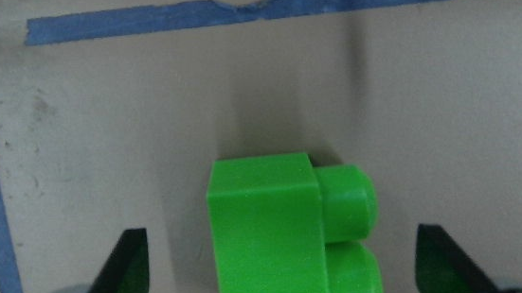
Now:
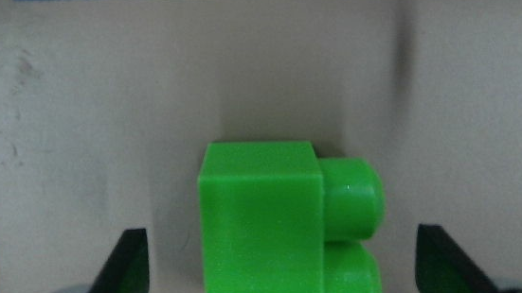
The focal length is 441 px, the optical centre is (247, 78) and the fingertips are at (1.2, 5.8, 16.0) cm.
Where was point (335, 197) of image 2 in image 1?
[332, 202]
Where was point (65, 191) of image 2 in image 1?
[85, 215]
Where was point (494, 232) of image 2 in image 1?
[483, 223]
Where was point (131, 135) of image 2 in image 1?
[142, 160]
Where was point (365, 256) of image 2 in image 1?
[365, 255]
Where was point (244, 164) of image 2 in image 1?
[247, 179]
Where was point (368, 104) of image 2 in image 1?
[356, 114]
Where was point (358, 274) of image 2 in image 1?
[360, 272]
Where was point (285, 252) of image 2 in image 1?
[290, 256]
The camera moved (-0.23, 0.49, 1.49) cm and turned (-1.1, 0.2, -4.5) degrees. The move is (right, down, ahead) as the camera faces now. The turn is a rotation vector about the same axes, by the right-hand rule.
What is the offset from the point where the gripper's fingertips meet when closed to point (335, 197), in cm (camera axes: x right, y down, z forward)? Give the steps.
Match in image 1: (332, 202)
Lens distortion: small
Without the rotation = (332, 202) rotated by (1.1, -0.2, 4.5) degrees = (320, 199)
Disparity in x = 320 − 335 = -15 px
Pixels from centre = 320 − 247 = 73 px
Depth = (focal length × move right − pixels from centre × move ahead) / disparity = (441 × (-0.23) − 73 × 1.49) / (-15) = (-101.43 − 108.77) / (-15) = -210.2 / (-15) = 14.0 cm
Right of the camera = (x − centre x) × depth / focal length = (335 − 247) × 14.0 / 441 = 2.8 cm
Down from the camera = (y − centre y) × depth / focal length = (197 − 78) × 14.0 / 441 = 3.8 cm
From the fingertips = (right, down, depth) − fingertips = (2.8, 3.8, 14.0) − (1.2, 5.8, 16.0) = (1.6, -2.0, -2.0) cm
Between the fingers? no
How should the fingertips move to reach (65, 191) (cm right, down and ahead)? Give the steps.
Match in image 1: (85, 215)
Lens distortion: small
Without the rotation = (85, 215) rotated by (1.1, -0.2, 4.5) degrees = (74, 193)
Disparity in x = 74 − 65 = 9 px, too small to triangulate
Depth by eye ≈ 16.9 cm
Right of the camera = (x − centre x) × depth / focal length = (65 − 247) × 16.9 / 441 = -7.0 cm
Down from the camera = (y − centre y) × depth / focal length = (191 − 78) × 16.9 / 441 = 4.3 cm
From the fingertips = (right, down, depth) − fingertips = (-7.0, 4.3, 16.9) − (1.2, 5.8, 16.0) = (-8.2, -1.5, 0.9) cm
Between the fingers? no
